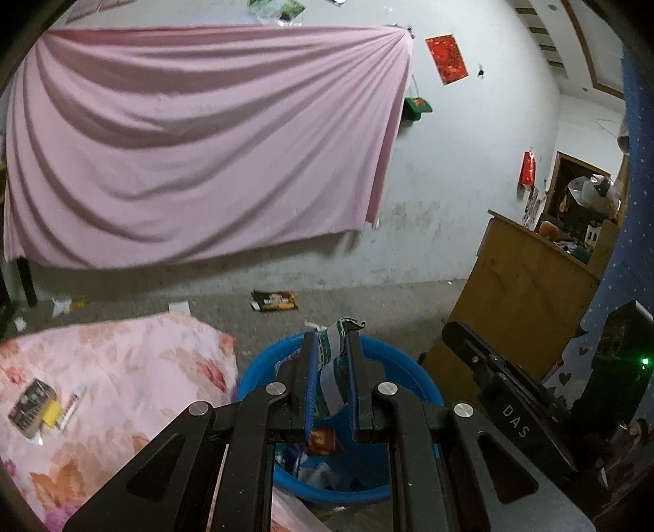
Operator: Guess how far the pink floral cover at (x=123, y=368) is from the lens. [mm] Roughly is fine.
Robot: 178 mm
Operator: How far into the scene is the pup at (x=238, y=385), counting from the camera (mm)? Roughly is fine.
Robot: pup not visible
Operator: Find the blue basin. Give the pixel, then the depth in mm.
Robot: (x=413, y=370), 339 mm
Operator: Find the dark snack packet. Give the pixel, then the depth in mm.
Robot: (x=274, y=301), 1162 mm
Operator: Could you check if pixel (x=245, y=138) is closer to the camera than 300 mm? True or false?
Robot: false
